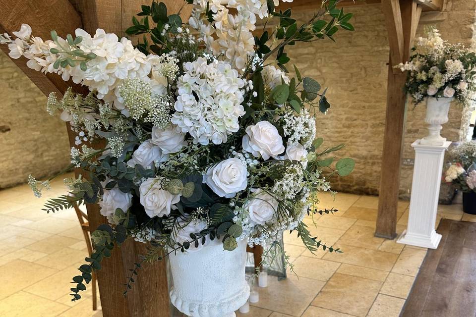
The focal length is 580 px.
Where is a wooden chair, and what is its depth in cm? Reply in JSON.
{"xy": [89, 247], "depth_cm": 388.3}
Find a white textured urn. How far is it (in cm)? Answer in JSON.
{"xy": [436, 120], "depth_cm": 452.9}
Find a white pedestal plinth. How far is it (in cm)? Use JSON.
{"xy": [424, 196], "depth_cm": 464.4}
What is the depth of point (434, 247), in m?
4.622
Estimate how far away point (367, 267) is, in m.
4.360
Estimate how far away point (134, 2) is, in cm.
223.9
